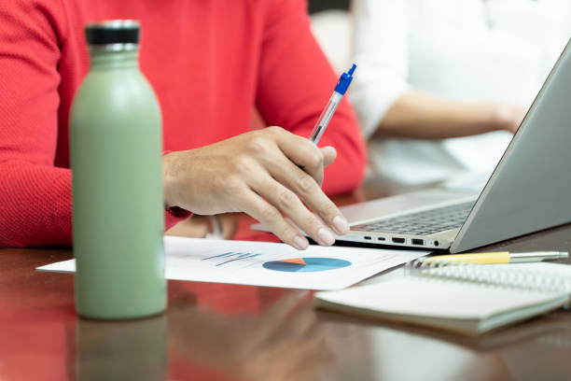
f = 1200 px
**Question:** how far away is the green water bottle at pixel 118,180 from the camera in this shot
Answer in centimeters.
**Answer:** 80.5 cm

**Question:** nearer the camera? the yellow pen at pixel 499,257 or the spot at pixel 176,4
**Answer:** the yellow pen at pixel 499,257

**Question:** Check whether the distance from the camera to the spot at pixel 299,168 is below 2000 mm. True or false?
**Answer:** true

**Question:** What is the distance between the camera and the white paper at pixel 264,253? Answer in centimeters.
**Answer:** 107.3 cm

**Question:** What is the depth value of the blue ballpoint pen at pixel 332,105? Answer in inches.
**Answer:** 41.4 in

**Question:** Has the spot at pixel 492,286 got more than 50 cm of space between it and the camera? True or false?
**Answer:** true

